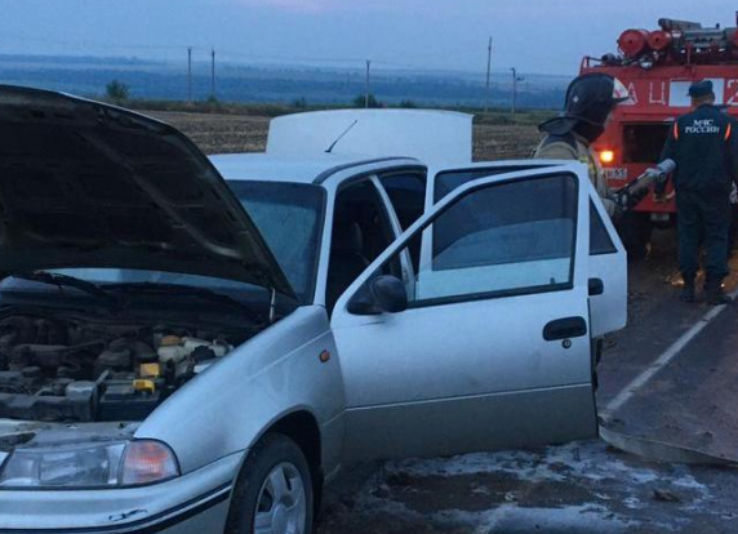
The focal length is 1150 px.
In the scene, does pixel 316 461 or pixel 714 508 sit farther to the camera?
pixel 714 508

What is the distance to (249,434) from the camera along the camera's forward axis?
13.2 ft

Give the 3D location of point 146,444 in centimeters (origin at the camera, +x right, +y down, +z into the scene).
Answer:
(-72, 58, 372)

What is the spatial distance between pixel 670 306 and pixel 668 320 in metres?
0.70

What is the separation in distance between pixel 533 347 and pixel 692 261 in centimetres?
644

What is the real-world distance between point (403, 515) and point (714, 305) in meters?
6.25

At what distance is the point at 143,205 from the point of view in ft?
14.7

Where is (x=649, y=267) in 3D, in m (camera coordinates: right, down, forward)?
(3.16, 0.01, 13.06)

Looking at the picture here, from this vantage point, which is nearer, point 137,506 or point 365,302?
point 137,506

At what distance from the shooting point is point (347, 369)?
477cm

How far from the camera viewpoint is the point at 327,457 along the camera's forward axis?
4656mm

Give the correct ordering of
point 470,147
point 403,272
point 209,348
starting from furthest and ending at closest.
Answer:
point 470,147, point 403,272, point 209,348

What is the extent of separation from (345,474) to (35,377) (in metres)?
2.01

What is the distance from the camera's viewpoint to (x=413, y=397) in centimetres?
485

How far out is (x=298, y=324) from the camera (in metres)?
4.59

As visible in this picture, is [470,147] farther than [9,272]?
Yes

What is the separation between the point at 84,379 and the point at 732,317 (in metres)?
7.18

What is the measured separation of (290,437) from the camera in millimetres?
4465

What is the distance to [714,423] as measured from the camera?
693cm

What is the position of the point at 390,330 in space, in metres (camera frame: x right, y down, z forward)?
(0.09, 0.27, 4.85)

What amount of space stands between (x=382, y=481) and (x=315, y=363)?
1.46 metres

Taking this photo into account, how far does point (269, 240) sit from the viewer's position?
5.12 metres

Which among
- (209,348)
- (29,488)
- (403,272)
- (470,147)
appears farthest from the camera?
(470,147)
